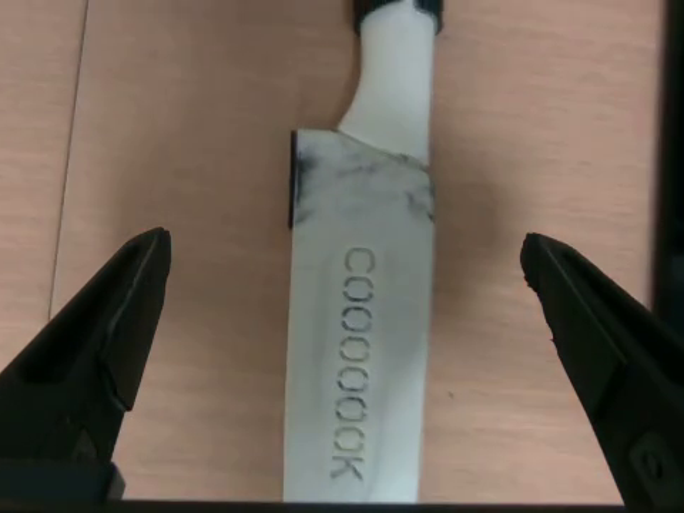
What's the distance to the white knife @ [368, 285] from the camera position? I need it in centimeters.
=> 13 cm
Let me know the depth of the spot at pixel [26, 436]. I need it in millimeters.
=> 64 mm
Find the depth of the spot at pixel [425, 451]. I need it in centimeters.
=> 15 cm
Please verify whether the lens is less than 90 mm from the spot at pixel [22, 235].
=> no
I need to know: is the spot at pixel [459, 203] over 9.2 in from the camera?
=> no
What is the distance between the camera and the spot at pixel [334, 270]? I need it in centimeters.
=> 13 cm
